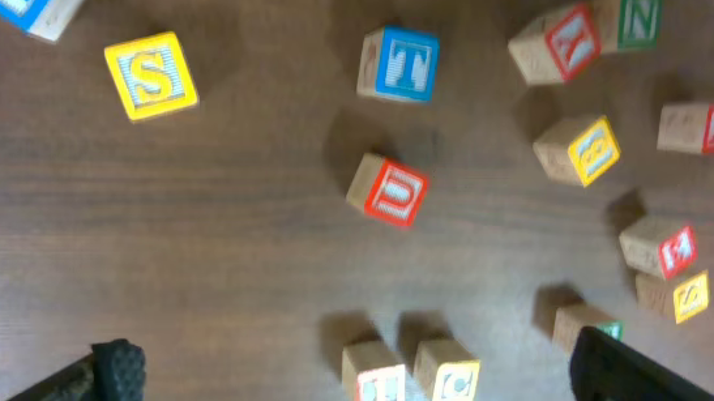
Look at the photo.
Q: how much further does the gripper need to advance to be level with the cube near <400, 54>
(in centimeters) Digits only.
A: 15.0
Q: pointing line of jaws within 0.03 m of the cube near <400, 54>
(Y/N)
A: N
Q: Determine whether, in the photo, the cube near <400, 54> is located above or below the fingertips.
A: above
